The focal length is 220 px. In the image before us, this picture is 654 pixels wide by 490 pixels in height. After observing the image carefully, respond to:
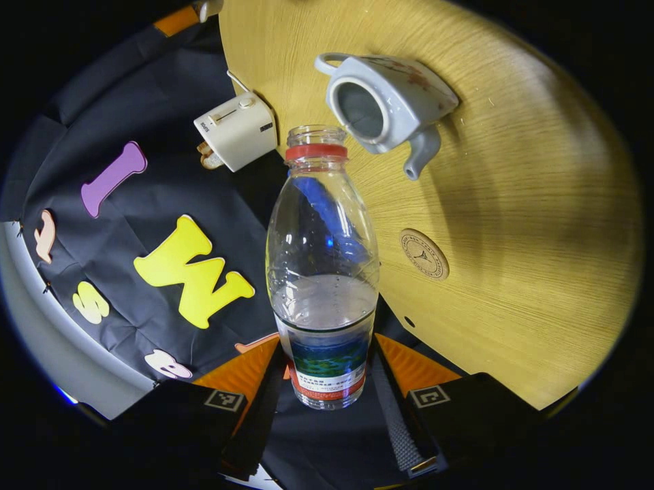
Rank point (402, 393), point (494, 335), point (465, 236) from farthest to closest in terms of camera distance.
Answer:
point (494, 335), point (465, 236), point (402, 393)

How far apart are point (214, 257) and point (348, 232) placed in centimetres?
58.5

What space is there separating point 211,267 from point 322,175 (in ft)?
1.949

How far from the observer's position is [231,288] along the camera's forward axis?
58.8 cm

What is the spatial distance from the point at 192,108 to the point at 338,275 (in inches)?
29.80

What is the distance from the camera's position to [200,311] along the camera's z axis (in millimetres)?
580

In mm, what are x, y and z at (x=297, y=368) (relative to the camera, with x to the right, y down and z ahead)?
(-17, 80, 105)

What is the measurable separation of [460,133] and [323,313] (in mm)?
174

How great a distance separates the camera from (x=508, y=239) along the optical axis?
0.490ft

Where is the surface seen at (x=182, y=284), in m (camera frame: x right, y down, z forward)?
(-0.449, 0.134, 0.558)

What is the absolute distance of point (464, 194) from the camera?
0.560 ft

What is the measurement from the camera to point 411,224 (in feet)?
0.958

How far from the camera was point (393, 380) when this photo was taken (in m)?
0.084

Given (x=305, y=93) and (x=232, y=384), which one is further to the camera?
(x=305, y=93)

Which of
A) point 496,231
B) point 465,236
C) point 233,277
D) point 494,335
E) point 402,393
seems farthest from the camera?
point 233,277

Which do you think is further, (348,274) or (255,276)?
(255,276)

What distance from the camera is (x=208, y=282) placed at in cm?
57.2

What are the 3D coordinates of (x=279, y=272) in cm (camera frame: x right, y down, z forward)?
(-2.1, 1.4, 9.3)

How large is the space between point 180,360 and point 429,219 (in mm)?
973

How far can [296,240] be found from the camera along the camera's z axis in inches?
3.46

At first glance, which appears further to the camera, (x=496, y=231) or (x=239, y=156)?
(x=239, y=156)

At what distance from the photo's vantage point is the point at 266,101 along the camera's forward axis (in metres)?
0.357

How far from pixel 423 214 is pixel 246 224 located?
0.469 m
